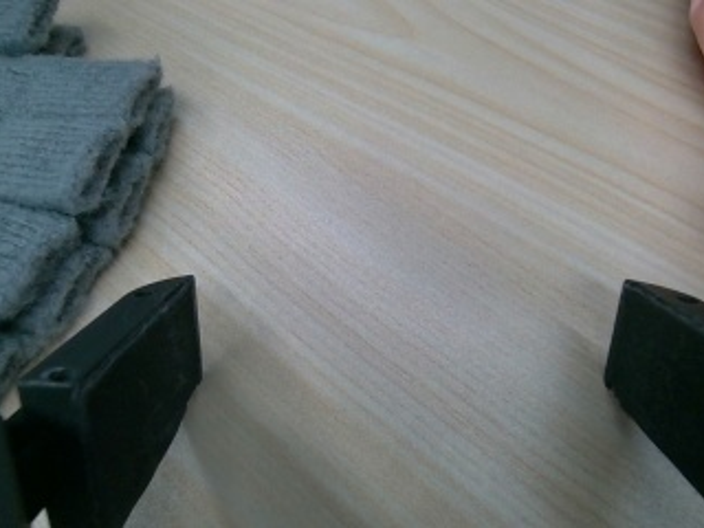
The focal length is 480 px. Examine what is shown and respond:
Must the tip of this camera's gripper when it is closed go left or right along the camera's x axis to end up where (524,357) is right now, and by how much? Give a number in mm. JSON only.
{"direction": "right", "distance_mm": 27}

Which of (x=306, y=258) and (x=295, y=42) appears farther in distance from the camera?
(x=295, y=42)

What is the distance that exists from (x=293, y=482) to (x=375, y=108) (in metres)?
0.10

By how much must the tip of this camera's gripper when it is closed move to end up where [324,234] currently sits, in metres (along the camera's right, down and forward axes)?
(-0.016, -0.014, 0.005)

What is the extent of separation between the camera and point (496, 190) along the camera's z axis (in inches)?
4.83

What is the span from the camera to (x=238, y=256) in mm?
115

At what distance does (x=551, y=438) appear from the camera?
0.09 meters

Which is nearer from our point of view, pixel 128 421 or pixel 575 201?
pixel 128 421

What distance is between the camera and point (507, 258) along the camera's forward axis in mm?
114

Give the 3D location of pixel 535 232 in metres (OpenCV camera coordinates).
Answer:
(0.045, -0.008, 0.117)

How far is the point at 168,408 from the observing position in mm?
76

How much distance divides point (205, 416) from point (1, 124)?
0.09 m

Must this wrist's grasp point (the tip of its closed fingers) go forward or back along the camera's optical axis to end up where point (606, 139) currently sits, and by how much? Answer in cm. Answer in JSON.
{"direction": "forward", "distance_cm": 1.8}

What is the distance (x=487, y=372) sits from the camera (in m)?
0.10

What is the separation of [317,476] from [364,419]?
0.046 feet

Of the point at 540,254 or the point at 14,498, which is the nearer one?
the point at 14,498

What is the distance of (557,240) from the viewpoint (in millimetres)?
116

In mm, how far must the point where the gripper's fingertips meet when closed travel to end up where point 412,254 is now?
10

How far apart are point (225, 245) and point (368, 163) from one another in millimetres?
43

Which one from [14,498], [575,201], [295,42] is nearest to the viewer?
[14,498]

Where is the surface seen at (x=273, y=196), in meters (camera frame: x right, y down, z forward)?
(-0.020, -0.017, 0.123)

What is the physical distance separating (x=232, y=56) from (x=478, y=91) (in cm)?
7.6

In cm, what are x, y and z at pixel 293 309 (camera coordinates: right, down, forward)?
(-1.3, 1.0, 10.8)

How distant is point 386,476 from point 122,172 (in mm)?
93

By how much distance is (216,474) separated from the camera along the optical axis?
0.09m

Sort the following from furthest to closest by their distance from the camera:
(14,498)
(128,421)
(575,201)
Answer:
1. (575,201)
2. (128,421)
3. (14,498)

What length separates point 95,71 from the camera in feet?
0.40
